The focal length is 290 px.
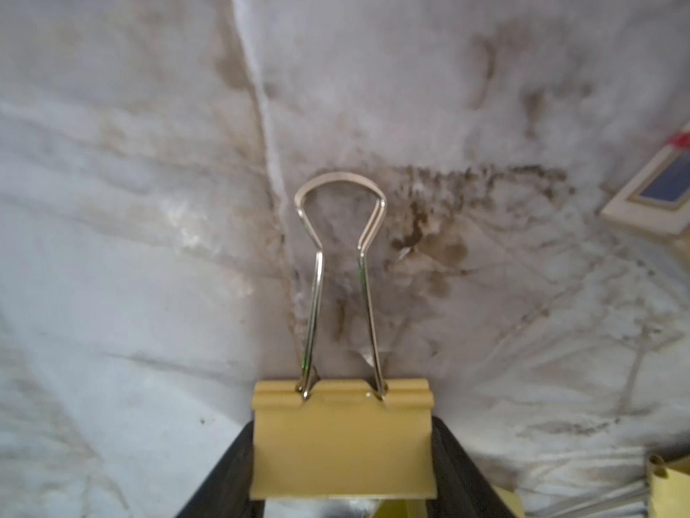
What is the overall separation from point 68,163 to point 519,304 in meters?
0.11

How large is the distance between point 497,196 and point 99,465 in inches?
5.89

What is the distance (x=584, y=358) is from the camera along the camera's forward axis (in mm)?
84

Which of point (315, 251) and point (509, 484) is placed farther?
point (509, 484)

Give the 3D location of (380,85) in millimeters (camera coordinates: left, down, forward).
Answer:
(-7, -32, 59)

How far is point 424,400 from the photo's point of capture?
0.08m

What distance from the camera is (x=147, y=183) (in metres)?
0.07

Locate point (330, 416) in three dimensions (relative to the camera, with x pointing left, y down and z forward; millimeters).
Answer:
(4, 42, 80)

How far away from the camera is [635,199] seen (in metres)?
0.06

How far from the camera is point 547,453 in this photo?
0.10 metres

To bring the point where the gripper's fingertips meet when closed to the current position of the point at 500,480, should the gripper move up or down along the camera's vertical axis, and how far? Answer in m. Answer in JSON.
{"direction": "down", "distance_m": 0.021}

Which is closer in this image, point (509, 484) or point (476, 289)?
point (476, 289)

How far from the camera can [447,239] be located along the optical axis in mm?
71

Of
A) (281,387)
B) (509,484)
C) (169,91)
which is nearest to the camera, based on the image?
(169,91)

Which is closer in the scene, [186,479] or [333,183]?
[333,183]

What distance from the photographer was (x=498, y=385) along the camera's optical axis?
87 millimetres

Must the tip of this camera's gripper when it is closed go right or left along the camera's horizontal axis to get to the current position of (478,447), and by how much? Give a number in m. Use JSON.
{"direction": "right", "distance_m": 0.045}

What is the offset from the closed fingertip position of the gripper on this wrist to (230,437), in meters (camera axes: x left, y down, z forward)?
(0.038, 0.002, 0.001)

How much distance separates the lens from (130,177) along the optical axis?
65 millimetres

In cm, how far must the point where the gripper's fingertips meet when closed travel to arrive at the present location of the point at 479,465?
5.0

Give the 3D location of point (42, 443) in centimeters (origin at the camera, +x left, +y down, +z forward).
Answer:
(10.2, 5.8, 9.5)

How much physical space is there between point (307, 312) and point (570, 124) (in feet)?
0.23

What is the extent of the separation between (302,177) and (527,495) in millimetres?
133

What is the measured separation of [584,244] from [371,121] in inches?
2.32

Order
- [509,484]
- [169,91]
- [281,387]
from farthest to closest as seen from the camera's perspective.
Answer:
[509,484]
[281,387]
[169,91]

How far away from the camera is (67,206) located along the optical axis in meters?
0.07
